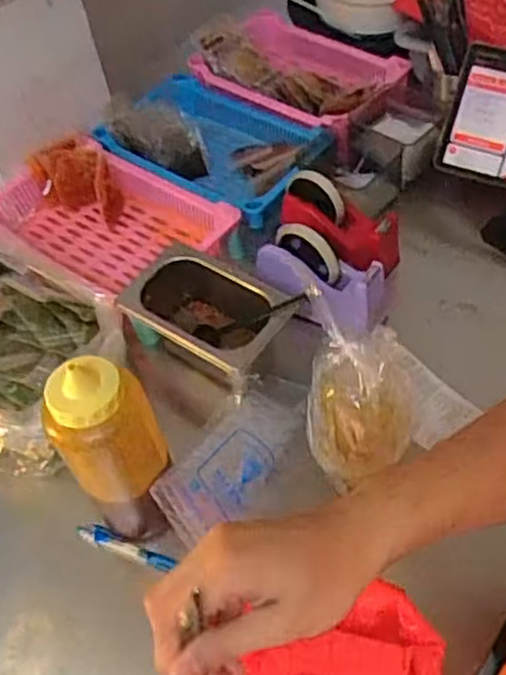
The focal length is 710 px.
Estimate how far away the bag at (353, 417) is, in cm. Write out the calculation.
Endpoints: (338, 332), (338, 492)
Real size ~ 13.8 cm
Apparent size = 492 - 332 = 160 px
Depth = focal length * real size / apparent size = 710 * 13.8 / 160 = 61.2 cm
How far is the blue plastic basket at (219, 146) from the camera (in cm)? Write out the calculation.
Endpoints: (98, 126), (271, 220)
Real size ~ 27.5 cm
Apparent size = sqrt((271 - 98)**2 + (220 - 126)**2) = 197 px
Depth = focal length * real size / apparent size = 710 * 27.5 / 197 = 99.1 cm
